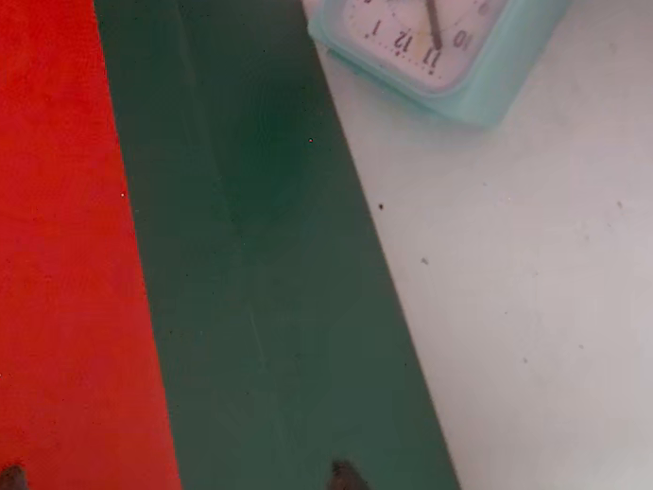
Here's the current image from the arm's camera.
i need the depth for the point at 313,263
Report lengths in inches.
approximately 7.8 in

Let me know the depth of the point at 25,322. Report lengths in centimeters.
approximately 10.8 cm

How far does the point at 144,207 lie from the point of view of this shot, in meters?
approximately 0.145 m

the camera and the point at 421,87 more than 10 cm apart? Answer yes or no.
yes

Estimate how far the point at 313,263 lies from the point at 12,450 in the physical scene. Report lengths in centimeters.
approximately 11.0 cm

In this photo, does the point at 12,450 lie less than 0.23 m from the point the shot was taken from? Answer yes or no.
yes

